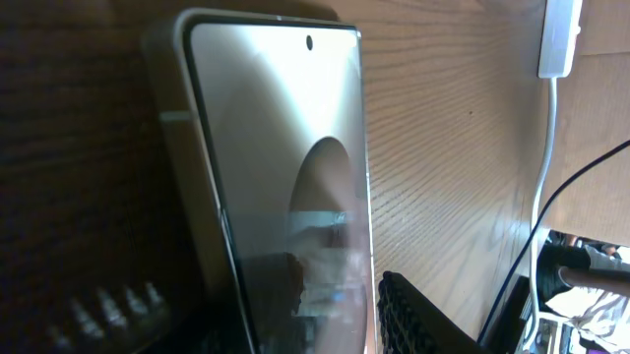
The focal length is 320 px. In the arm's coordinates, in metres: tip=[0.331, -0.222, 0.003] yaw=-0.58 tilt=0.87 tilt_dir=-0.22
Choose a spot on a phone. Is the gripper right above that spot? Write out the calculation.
Phone: at (254, 73)
Where the gripper would land: (310, 288)
Offset right in the image ≈ -0.019 m
Offset up in the image ≈ 0.060 m
Image right, in the arm's axes = (cos(yaw), sin(yaw)) = (cos(-0.58), sin(-0.58)) = (0.836, -0.548)
Image up, in the arm's axes = (-sin(yaw), cos(yaw)) = (0.548, 0.836)
Move = offset right × image right + offset up × image up = -0.019 × (0.836, -0.548) + 0.060 × (0.548, 0.836) = (0.017, 0.061) m
New position = tip + move = (0.331, -0.222) + (0.017, 0.061) = (0.348, -0.161) m
Distance to move = √(0.017² + 0.061²) = 0.063 m
Lined up (within 0.02 m)? 0.063 ≥ 0.02, so no
